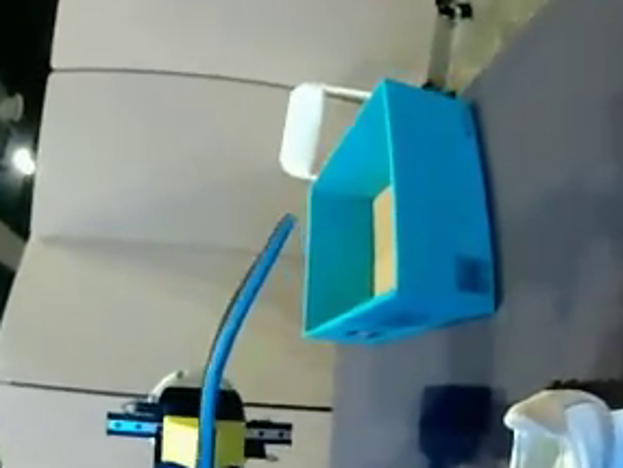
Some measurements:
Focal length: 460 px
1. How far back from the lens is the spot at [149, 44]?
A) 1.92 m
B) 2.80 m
A
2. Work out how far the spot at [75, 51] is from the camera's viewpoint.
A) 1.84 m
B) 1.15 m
A
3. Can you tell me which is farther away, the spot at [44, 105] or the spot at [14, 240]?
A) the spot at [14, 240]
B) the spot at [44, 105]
A
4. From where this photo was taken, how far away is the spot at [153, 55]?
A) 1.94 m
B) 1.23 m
A
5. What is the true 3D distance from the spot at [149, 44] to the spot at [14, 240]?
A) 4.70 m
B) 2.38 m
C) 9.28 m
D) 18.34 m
A
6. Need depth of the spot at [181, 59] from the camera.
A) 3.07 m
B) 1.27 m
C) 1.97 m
C
